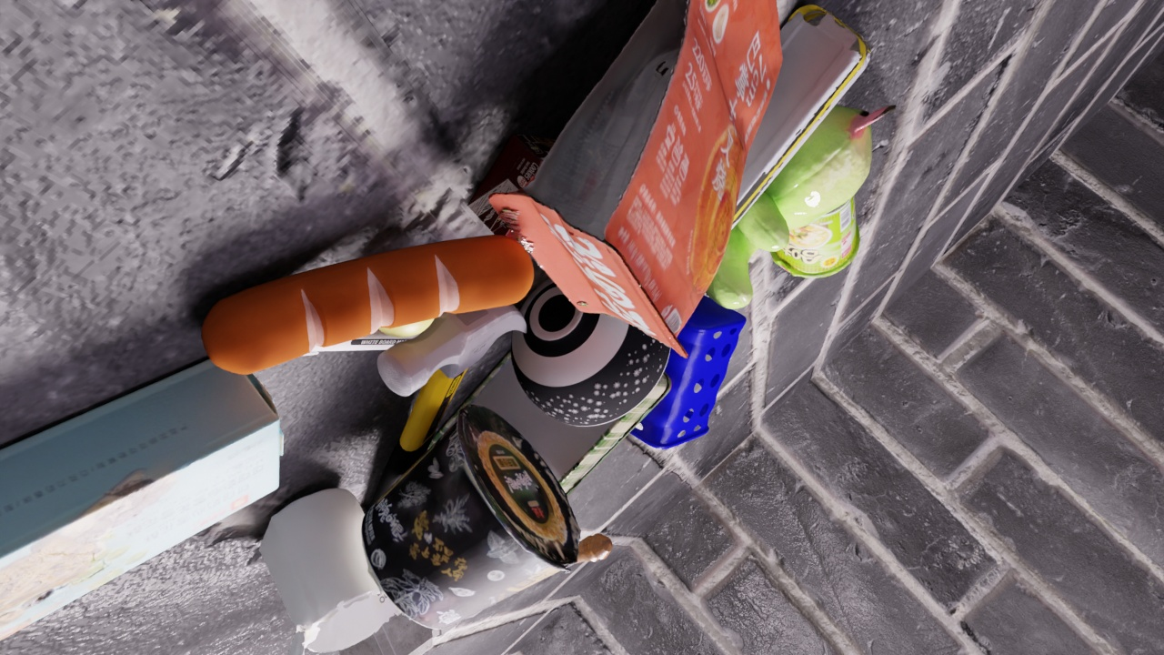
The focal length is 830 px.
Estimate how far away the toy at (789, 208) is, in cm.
69.0
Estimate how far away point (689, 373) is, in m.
0.677
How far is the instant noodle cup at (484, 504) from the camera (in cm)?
59.9
